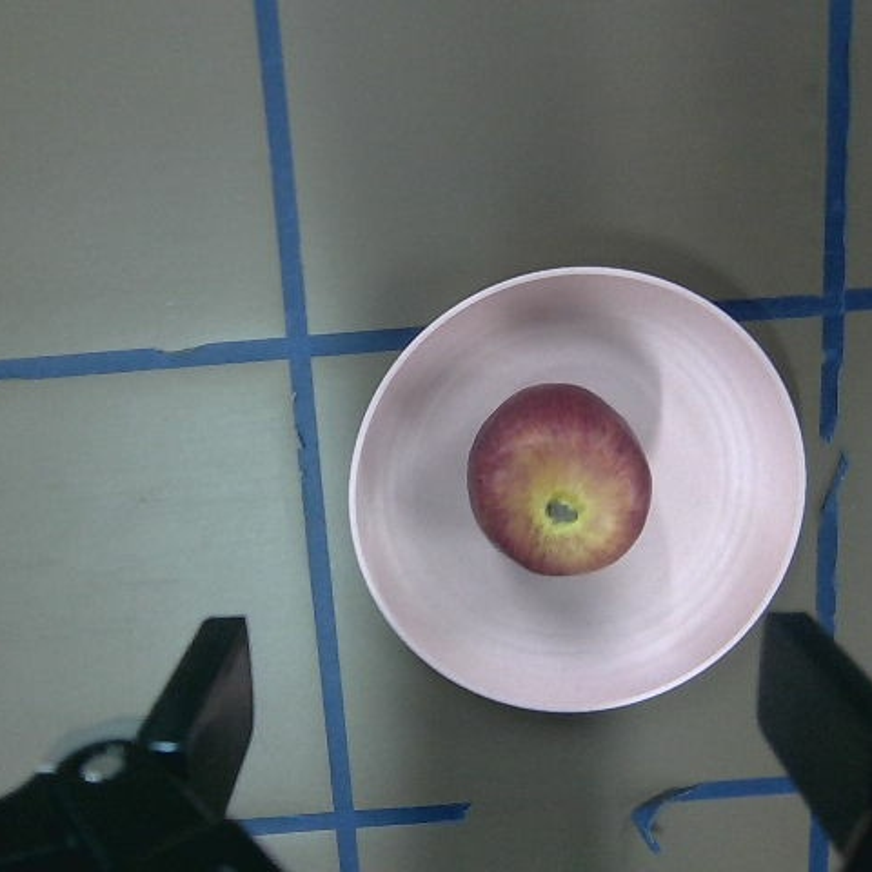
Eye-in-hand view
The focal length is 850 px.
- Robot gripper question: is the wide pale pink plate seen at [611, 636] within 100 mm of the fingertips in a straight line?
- No.
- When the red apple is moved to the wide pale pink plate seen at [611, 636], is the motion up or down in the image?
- Down.
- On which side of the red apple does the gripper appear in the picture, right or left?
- Left.
